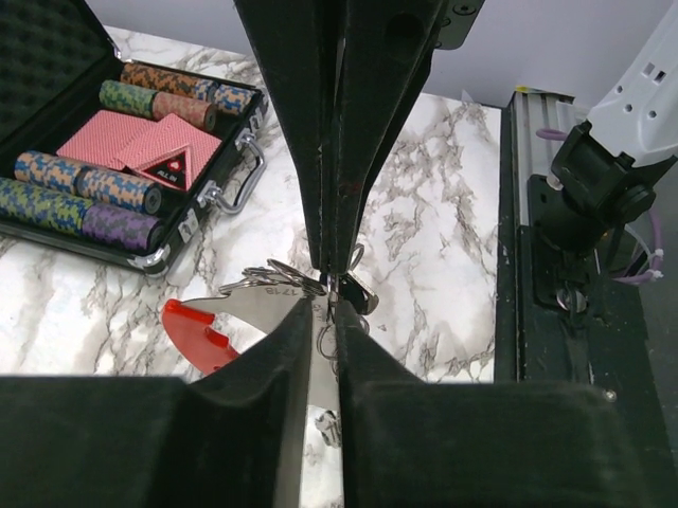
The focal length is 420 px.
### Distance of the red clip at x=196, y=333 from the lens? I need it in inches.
7.1in

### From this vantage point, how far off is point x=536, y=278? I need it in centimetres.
43.8cm

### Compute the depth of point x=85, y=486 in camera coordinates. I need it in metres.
0.029m

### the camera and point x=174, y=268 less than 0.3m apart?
No

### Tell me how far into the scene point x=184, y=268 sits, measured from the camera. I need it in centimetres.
41.6cm

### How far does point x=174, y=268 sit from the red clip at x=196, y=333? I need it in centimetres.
25.8cm

